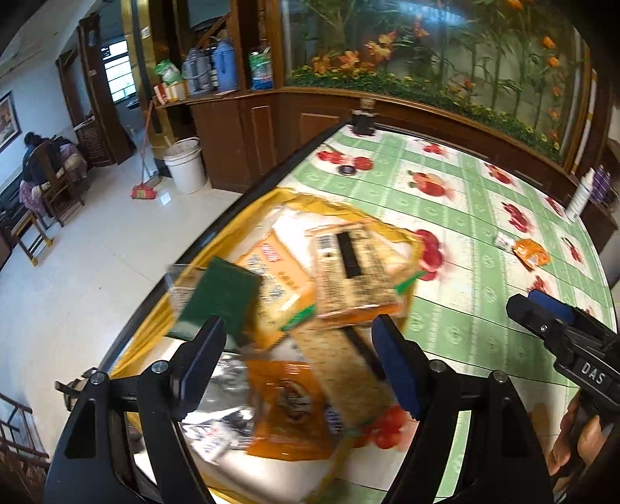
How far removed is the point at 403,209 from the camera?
0.325 metres

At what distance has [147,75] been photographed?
3.976ft

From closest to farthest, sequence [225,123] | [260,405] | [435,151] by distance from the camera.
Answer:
[260,405] < [435,151] < [225,123]

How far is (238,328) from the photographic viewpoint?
0.158 metres

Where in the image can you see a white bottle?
(581, 194)

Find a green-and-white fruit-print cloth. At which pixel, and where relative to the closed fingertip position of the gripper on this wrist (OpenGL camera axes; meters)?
[465,202], offset (0.296, 0.127, -0.209)

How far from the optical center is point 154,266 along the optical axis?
1.275 m

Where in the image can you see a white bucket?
(186, 163)

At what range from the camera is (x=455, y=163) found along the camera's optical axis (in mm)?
438

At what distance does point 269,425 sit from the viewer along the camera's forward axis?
5.04 inches

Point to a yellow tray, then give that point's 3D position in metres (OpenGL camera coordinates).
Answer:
(153, 330), at (-0.130, -0.068, -0.179)

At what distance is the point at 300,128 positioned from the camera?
128.3 cm

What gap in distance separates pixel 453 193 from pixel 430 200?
73mm

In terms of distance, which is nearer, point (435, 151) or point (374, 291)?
point (374, 291)

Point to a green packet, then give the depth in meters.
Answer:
(217, 299), 0.171 meters

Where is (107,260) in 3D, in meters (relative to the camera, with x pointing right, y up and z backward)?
(-1.393, -0.045, -1.331)

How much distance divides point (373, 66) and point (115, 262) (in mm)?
1992

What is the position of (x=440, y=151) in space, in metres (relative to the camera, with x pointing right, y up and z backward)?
(0.351, 0.254, -0.474)

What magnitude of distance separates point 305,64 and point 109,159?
10.575 feet

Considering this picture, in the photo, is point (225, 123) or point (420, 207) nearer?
point (420, 207)

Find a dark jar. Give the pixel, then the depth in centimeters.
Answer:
[362,120], 50.3 centimeters

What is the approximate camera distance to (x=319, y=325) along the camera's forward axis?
164 millimetres

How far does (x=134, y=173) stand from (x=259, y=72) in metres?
2.059
